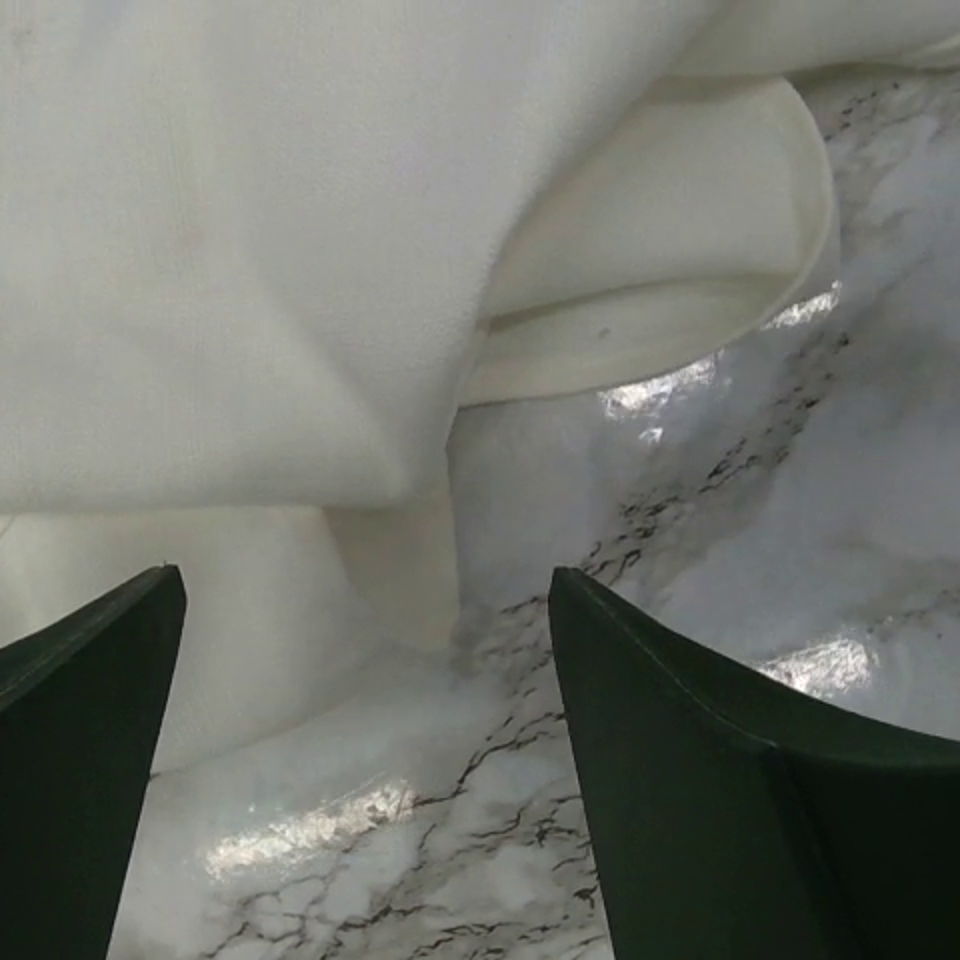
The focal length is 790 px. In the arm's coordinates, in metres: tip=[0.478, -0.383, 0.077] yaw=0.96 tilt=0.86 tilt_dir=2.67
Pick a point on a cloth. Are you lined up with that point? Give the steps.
Cloth: pixel (133, 285)
Spot straight below the gripper: (405, 558)
Error right in the image ≈ -0.056 m
Error up in the image ≈ 0.064 m
Image right, in the arm's axes = (cos(yaw), sin(yaw)) = (cos(0.96), sin(0.96)) = (0.574, 0.819)
Image up, in the arm's axes = (-sin(yaw), cos(yaw)) = (-0.819, 0.574)
Move = error right * image right + error up * image up = -0.056 * (0.574, 0.819) + 0.064 * (-0.819, 0.574) = (-0.085, -0.009) m
Target = tip + move = (0.478, -0.383) + (-0.085, -0.009) = (0.393, -0.392) m
Length of the move = sqrt((-0.085)^2 + (-0.009)^2) = 0.085 m
Lined up (within 0.02 m)? 0.085 >= 0.02, so no
